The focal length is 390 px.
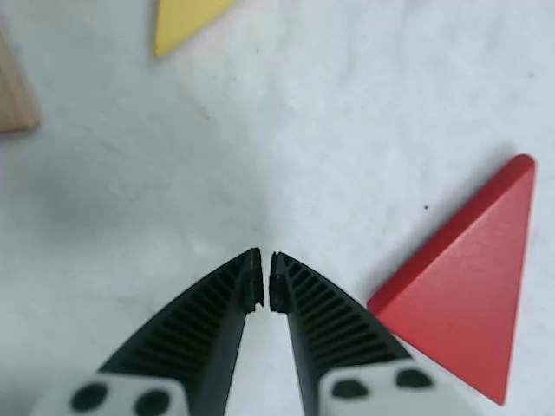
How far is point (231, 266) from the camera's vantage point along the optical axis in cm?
11.2

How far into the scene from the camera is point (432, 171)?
0.114 metres

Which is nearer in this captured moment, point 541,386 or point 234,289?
point 234,289

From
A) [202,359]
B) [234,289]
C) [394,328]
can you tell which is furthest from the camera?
[394,328]

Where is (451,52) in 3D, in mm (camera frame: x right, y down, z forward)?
(43, -41, 102)

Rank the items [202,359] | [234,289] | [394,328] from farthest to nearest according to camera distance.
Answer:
[394,328] > [234,289] > [202,359]

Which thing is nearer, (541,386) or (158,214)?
(158,214)

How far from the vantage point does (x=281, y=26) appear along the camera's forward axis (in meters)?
0.101

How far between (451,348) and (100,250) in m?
0.119

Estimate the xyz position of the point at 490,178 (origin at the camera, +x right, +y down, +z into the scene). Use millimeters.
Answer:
(59, -9, 114)

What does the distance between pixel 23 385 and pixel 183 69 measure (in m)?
0.135

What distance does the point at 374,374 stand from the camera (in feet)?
0.238

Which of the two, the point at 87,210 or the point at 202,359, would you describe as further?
the point at 87,210

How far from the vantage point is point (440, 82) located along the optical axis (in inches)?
4.14

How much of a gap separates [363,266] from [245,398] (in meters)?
0.070

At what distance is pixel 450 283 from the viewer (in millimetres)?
120

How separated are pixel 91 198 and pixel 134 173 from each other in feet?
0.054

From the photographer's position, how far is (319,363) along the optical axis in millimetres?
80

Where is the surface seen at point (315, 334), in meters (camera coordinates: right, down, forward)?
(0.006, 0.028, 0.087)

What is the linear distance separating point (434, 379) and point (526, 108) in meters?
0.078

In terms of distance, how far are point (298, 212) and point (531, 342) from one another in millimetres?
94

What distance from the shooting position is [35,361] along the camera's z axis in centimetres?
14.5

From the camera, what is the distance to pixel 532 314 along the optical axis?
0.131 m
